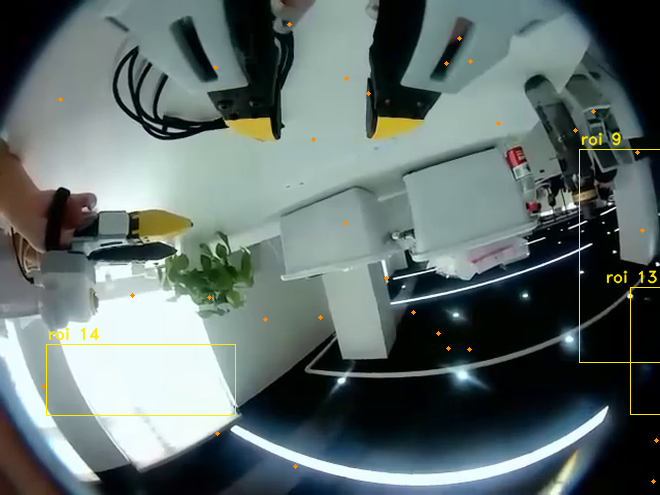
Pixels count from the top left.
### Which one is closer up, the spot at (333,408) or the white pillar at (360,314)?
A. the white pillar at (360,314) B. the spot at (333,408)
B

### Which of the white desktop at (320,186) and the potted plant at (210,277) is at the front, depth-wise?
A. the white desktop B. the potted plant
A

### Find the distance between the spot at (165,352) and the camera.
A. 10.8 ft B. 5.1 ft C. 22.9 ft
B

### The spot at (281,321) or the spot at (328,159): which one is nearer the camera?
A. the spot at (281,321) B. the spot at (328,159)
B

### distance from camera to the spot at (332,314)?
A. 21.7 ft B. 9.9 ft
B

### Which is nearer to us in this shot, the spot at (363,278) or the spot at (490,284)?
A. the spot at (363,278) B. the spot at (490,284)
A

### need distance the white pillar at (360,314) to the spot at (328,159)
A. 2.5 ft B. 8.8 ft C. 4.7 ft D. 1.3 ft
B

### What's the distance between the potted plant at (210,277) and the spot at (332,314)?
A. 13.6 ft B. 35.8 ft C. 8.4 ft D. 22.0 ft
C

